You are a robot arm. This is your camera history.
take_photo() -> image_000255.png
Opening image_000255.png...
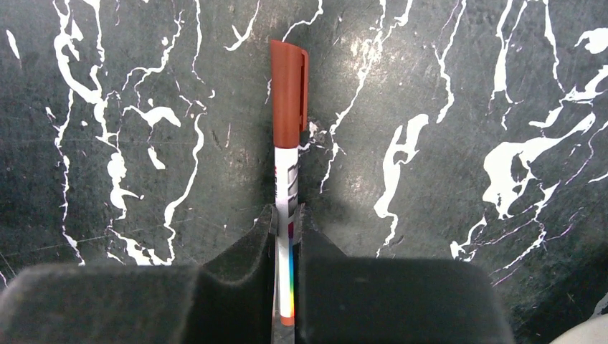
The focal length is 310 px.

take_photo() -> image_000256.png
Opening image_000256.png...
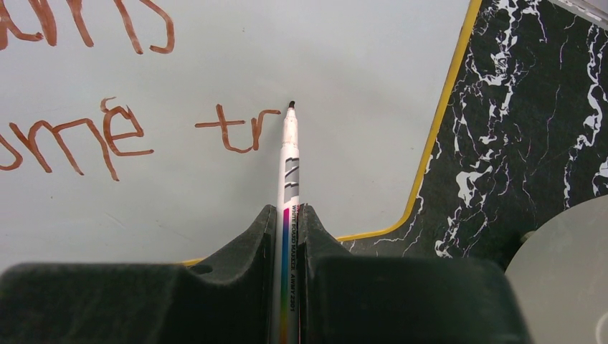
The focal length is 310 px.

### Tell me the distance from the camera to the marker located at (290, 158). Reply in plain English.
Approximately 15.2 cm.

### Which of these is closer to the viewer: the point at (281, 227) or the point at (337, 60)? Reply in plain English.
The point at (281, 227) is closer.

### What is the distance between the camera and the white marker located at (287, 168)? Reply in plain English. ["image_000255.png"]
It's 13.3 cm away.

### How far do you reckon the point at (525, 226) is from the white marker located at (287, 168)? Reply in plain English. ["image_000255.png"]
About 12.4 cm, straight-line.

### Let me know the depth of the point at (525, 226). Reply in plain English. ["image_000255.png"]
Roughly 15.5 cm from the viewpoint.

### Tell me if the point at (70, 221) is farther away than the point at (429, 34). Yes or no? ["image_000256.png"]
Yes.

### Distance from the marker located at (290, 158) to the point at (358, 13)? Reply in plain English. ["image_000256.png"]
They're about 8.1 cm apart.

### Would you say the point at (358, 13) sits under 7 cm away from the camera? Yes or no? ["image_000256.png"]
No.

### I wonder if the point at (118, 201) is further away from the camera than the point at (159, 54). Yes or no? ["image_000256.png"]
Yes.

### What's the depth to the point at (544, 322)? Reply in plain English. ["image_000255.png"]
Looks like 17.8 cm.

